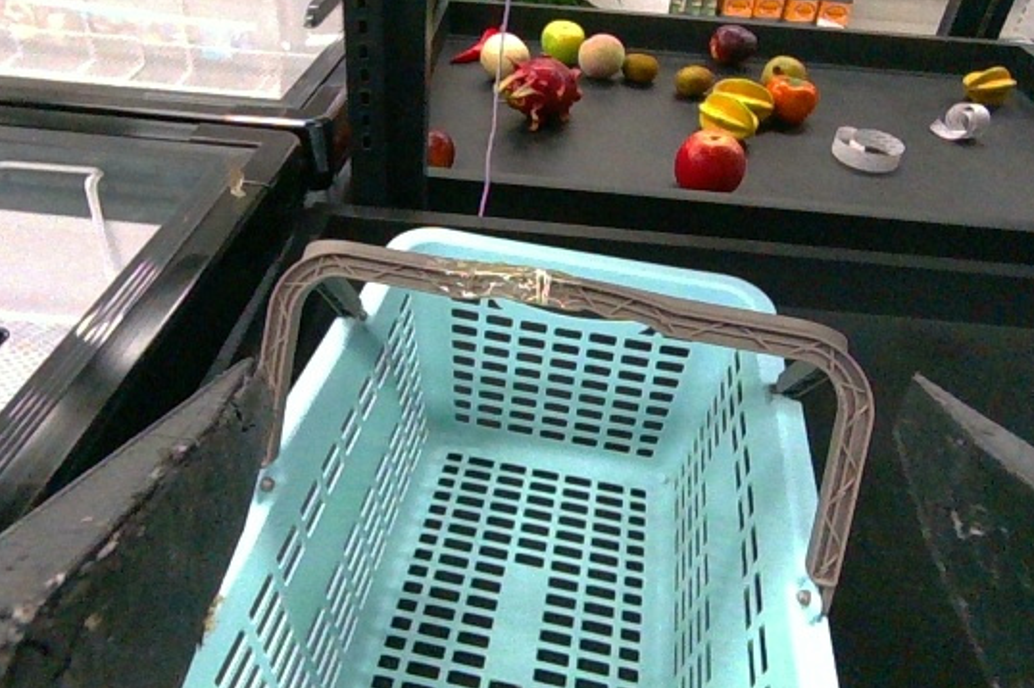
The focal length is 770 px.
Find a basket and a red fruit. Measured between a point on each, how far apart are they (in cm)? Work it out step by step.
Basket: at (535, 489), depth ≈ 64.5 cm
Red fruit: at (710, 162), depth ≈ 104.8 cm
Gap in the image plane ≈ 40.9 cm
Depth gap = 104.8 - 64.5 = 40.3 cm
Total distance = √(gap in the image plane² + depth gap²) = √(40.9² + 40.3²) = 57.4 cm
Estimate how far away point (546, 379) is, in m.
0.638
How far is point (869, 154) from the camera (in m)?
1.190
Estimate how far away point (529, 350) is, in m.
0.626
